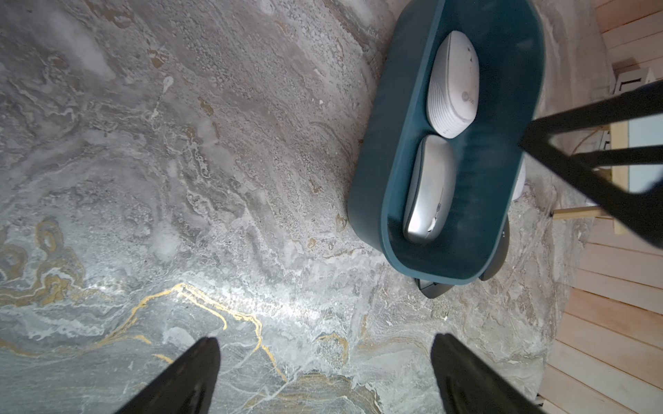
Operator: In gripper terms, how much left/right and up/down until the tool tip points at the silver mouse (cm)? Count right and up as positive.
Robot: [10.9, 1.5]
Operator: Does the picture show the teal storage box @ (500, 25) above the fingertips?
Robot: yes
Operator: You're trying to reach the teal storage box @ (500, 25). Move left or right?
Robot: right
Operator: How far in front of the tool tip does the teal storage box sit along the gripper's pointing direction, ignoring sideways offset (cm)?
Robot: 19.7
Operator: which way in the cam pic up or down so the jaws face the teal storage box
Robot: up
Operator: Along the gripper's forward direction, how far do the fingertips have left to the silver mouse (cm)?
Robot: 16.2
